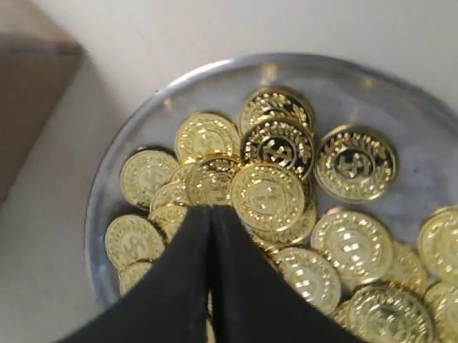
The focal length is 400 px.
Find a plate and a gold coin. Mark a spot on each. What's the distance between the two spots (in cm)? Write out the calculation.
Plate: at (435, 141), depth ~ 16.6 cm
Gold coin: at (356, 166), depth ~ 17.7 cm
Difference in the image plane ~ 3.0 cm
Depth difference = 17.7 - 16.6 = 1.1 cm
Total distance = sqrt(difference in the image plane**2 + depth difference**2) = sqrt(3.0**2 + 1.1**2) = 3.2 cm
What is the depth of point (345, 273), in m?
0.184
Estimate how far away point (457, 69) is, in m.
0.164
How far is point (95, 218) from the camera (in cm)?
21.2
